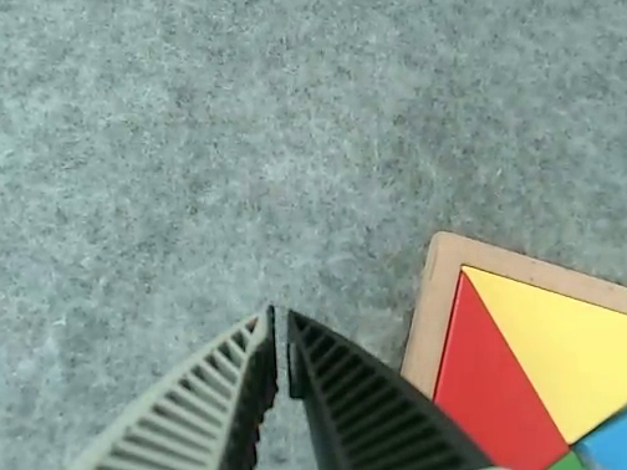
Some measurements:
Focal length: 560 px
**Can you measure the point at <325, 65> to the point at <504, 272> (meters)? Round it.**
0.10 meters

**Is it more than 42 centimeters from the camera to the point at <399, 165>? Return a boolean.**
false

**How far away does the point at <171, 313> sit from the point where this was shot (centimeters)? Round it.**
18 centimeters

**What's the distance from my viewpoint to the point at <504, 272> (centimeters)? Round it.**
19 centimeters

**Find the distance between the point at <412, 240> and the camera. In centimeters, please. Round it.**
20 centimeters

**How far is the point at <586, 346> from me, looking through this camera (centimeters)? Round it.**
19 centimeters

